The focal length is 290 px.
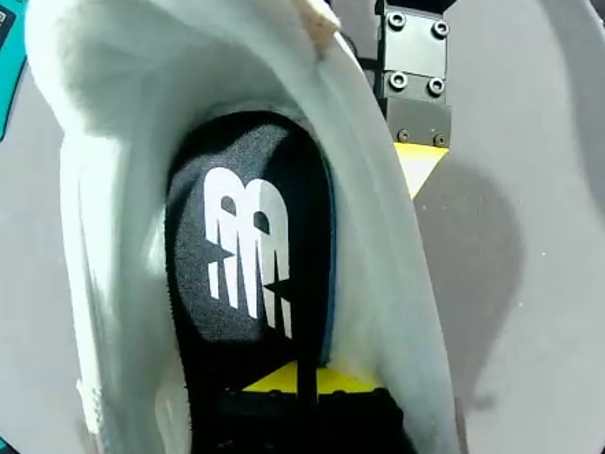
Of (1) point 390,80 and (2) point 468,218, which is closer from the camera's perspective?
(1) point 390,80

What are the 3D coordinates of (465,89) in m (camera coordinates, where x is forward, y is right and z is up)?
(0.130, 0.088, 0.079)

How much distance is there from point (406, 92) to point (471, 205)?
8.1 cm

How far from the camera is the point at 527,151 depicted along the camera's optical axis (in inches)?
4.97

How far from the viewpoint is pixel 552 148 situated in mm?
125

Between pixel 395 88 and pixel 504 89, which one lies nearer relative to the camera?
pixel 395 88

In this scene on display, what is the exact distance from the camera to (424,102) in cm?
7.4

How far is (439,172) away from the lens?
13.0 cm

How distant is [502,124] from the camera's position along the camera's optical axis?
128 mm

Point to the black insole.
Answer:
(251, 244)

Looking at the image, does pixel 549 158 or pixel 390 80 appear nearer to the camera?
pixel 390 80

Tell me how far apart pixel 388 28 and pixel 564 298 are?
0.589 ft

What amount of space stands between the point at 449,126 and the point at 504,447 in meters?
0.213

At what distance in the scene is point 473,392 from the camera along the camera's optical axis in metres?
0.126

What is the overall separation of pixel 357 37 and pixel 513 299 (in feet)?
0.552

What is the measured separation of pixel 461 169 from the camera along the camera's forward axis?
130 mm

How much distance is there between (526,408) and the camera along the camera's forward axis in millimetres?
121

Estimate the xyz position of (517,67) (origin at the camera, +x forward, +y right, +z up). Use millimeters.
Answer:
(127, 133, 108)
